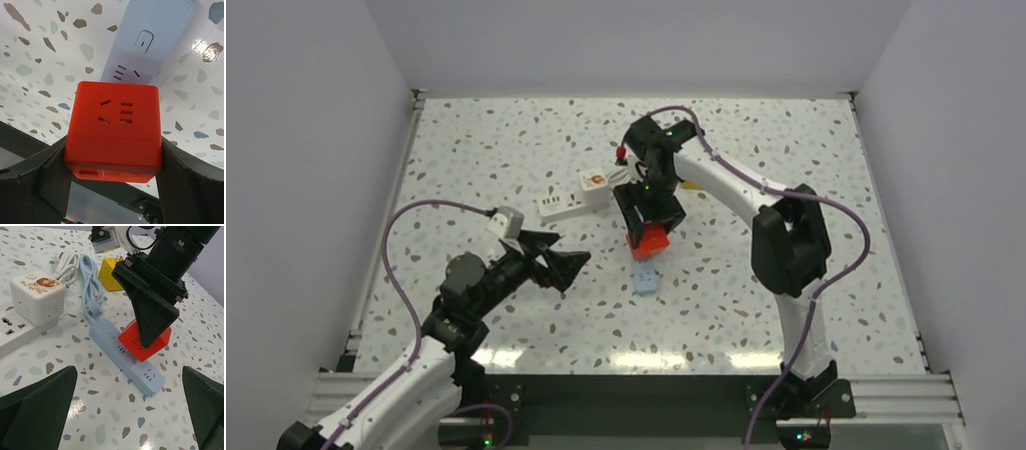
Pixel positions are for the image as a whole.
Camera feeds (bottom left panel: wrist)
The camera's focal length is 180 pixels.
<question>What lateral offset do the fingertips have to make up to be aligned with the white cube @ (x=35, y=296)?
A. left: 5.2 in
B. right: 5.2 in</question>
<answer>A. left: 5.2 in</answer>
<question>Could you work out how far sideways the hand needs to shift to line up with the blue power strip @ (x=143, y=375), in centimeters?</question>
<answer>Right: 1.6 cm</answer>
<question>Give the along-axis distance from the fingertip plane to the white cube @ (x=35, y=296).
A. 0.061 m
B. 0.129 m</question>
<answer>B. 0.129 m</answer>
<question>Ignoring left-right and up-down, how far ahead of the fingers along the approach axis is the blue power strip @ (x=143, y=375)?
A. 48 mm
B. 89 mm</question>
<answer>B. 89 mm</answer>
